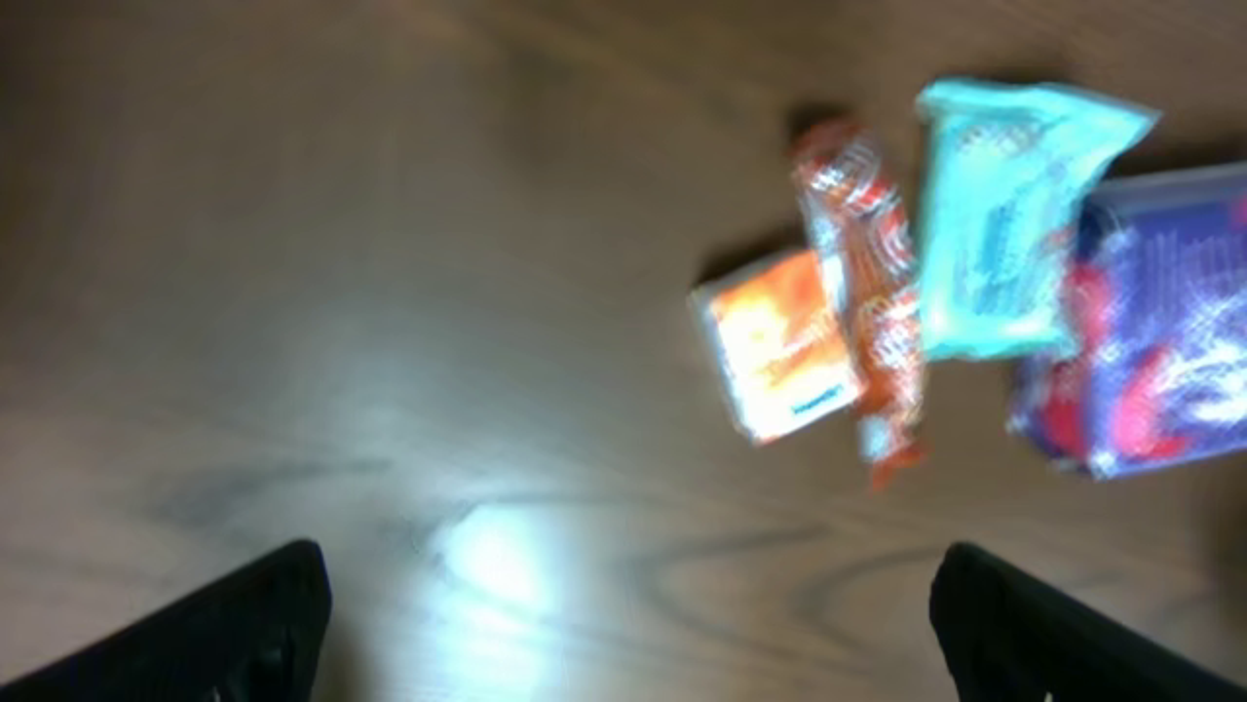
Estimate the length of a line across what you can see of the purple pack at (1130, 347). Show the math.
Real size: about 13.0 cm
Opposite edges: (1130, 180), (1130, 472)
Apparent size = 472 - 180 = 292 px
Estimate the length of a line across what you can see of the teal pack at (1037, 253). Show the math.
Real size: about 11.3 cm
Opposite edges: (1037, 84), (1037, 350)
Apparent size = 350 - 84 = 266 px
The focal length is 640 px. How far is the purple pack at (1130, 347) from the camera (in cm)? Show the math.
Distance = focal length * real size / apparent size = 640 * 13.0 / 292 = 28.5 cm
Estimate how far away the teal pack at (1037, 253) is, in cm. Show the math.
Distance = focal length * real size / apparent size = 640 * 11.3 / 266 = 27.2 cm
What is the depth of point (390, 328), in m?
0.269
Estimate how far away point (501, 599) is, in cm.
30.5
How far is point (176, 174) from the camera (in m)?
0.242
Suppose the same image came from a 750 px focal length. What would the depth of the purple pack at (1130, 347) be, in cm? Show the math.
Distance = focal length * real size / apparent size = 750 * 13.0 / 292 = 33.4 cm
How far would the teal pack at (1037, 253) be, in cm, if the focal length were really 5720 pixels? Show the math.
Distance = focal length * real size / apparent size = 5720 * 11.3 / 266 = 243.0 cm
